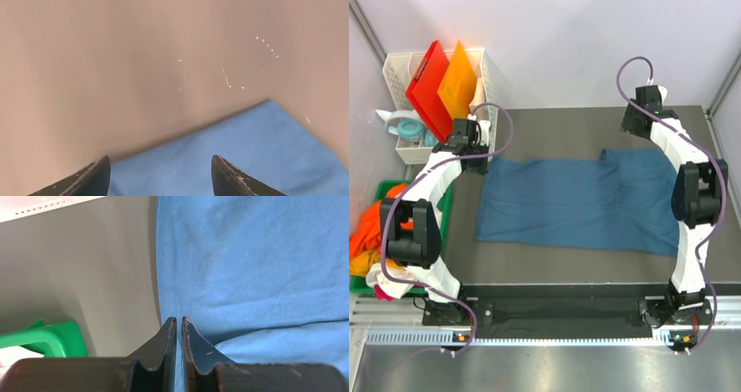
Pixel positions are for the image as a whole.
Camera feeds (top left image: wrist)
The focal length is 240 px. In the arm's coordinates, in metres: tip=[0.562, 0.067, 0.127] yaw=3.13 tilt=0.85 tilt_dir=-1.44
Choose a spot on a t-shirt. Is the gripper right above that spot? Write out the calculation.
T-shirt: pixel (173, 180)
Where the gripper would land: (177, 143)
Offset right in the picture ≈ -0.006 m
Offset up in the picture ≈ -0.039 m
Picture right, in the arm's axes = (cos(yaw), sin(yaw)) = (cos(3.13), sin(3.13)) = (-1.000, 0.012)
Picture up, in the arm's axes = (-sin(yaw), cos(yaw)) = (-0.012, -1.000)
Move = offset right * picture right + offset up * picture up = -0.006 * (-1.000, 0.012) + (-0.039) * (-0.012, -1.000) = (0.006, 0.039) m
Target = tip + move = (0.562, 0.067) + (0.006, 0.039) = (0.568, 0.106) m
Distance to move = sqrt(0.006^2 + 0.039^2) = 0.039 m
Lined up (within 0.02 m)? 0.039 >= 0.02, so no
